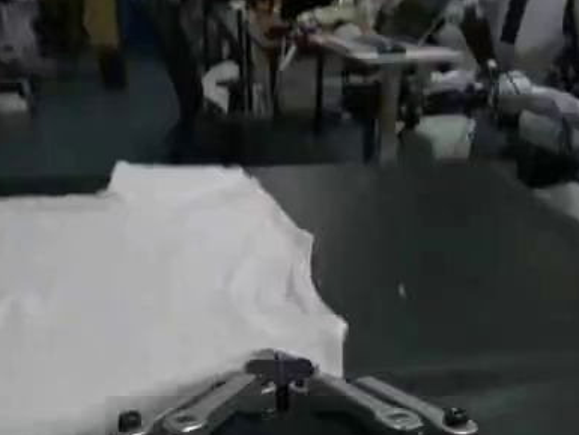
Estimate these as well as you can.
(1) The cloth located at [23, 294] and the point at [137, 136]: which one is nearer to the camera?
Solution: the cloth located at [23, 294]
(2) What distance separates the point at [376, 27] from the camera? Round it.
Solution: 82 inches
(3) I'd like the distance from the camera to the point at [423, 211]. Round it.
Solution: 25 inches
